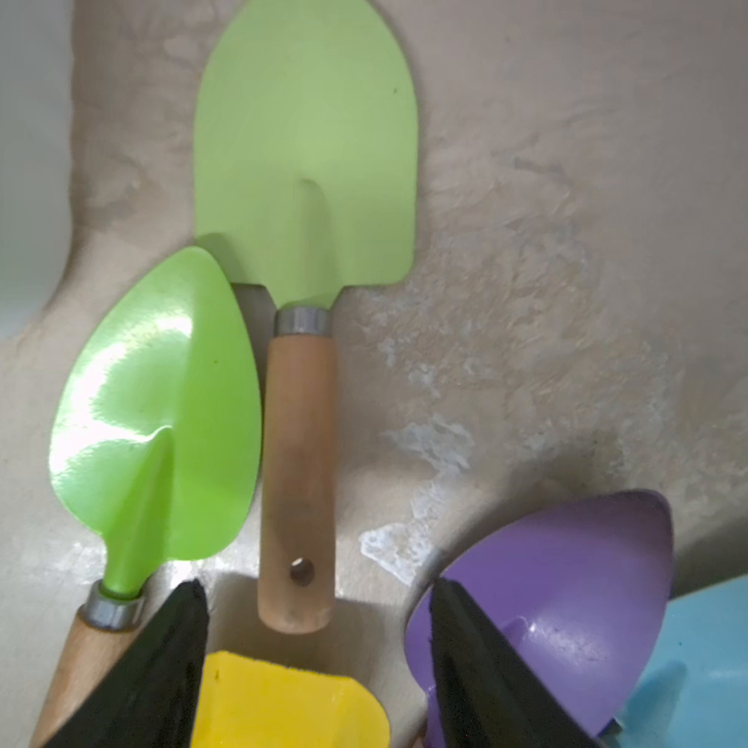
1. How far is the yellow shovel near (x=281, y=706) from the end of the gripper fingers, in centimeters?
7.5
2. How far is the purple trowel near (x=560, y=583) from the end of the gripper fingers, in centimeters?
9.7
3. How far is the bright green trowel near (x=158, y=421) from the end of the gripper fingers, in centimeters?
8.8
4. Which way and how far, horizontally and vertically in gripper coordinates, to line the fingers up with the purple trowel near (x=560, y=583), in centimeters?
8.3 right, 3.7 down
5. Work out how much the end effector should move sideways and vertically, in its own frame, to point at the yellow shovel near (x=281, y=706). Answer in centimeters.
1.2 left, 7.2 down
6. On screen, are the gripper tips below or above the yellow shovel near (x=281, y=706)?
above
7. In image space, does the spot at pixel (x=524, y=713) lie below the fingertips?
yes
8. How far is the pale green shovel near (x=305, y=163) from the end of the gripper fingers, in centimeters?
12.9
